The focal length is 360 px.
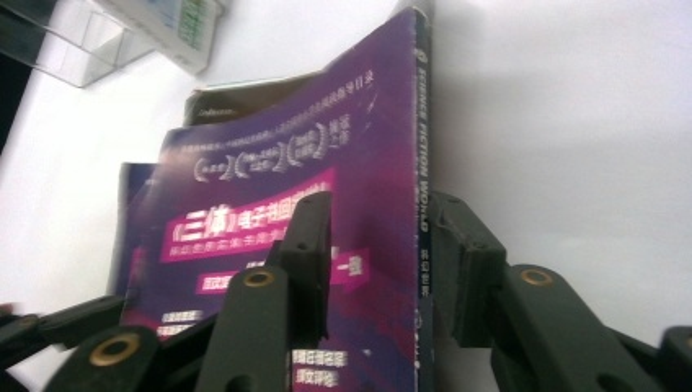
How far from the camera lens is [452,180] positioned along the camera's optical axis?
0.144 meters

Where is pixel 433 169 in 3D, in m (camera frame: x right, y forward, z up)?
(0.037, 0.149, 0.012)

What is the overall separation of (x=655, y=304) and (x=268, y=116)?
0.168 metres

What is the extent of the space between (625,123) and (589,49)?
32 millimetres

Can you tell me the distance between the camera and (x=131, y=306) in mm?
192

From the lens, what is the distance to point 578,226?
0.119 meters

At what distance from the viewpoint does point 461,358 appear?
12.5 centimetres

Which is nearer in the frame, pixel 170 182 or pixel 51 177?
pixel 170 182

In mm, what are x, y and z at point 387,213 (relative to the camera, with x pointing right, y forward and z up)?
(12, 103, -5)

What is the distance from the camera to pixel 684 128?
111mm

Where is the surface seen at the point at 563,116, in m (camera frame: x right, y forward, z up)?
(0.081, 0.130, 0.029)

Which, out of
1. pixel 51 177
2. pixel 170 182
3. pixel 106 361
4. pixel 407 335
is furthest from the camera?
pixel 51 177

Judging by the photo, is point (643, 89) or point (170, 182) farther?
point (170, 182)

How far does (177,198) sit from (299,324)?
15.2cm

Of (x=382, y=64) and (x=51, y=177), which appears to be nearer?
(x=382, y=64)

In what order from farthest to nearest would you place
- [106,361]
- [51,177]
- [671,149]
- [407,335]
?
[51,177] → [671,149] → [407,335] → [106,361]

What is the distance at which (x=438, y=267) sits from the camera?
0.288 feet

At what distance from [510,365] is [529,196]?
8.1 centimetres

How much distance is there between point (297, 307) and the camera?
7.5 centimetres

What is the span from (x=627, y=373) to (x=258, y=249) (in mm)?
137

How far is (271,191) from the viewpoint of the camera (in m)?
0.166

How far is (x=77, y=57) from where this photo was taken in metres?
0.386
